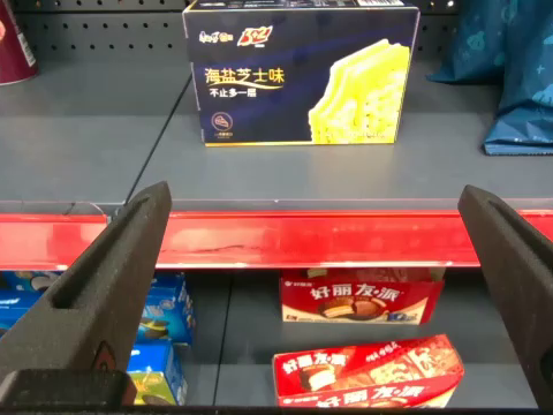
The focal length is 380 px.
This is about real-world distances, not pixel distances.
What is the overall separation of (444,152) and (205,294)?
0.508 metres

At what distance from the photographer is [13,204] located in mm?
284

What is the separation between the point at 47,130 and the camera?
1.206ft

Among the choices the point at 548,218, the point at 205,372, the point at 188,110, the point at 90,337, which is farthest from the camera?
the point at 205,372

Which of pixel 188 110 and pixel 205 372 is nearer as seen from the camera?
pixel 188 110

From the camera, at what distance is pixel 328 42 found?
29.4 centimetres

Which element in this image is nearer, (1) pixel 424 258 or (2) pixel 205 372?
(1) pixel 424 258

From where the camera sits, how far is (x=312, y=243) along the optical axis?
0.274 meters

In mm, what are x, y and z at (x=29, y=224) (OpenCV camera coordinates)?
(-179, 12, 277)

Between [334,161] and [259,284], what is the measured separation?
43.5cm

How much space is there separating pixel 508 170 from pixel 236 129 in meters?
0.230

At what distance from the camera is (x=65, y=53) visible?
0.504 metres

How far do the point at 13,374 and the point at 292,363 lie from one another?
501mm

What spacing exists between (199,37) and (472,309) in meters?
0.636

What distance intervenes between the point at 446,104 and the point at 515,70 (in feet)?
0.270

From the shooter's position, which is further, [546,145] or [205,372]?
[205,372]

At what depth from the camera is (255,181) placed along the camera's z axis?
29.7 centimetres

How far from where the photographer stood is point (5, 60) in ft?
1.410

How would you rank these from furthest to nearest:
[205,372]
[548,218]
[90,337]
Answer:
[205,372], [548,218], [90,337]

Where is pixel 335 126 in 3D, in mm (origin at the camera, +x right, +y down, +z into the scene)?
(54, -73, 336)

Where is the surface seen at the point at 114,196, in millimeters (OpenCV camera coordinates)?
(-121, -8, 285)

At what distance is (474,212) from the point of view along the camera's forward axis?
11.4 centimetres

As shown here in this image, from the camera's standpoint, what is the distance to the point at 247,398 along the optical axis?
56.3 cm
